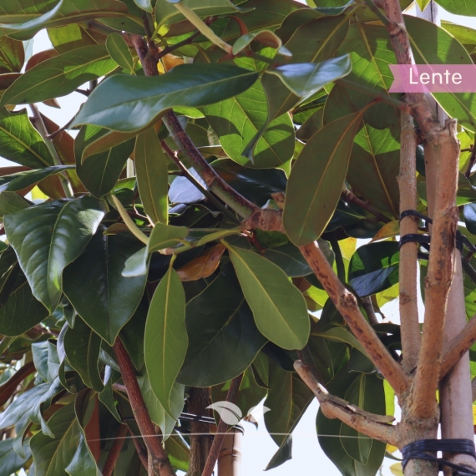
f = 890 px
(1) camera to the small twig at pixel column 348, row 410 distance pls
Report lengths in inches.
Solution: Approx. 37 in
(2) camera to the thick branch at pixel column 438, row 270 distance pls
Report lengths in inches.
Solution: Approx. 33 in
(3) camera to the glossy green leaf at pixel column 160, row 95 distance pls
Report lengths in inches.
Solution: Approx. 33 in
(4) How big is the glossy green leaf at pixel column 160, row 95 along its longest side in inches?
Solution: Approx. 7 in
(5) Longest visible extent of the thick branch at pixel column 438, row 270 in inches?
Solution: Approx. 11 in
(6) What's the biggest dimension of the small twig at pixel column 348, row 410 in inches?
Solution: Approx. 5 in
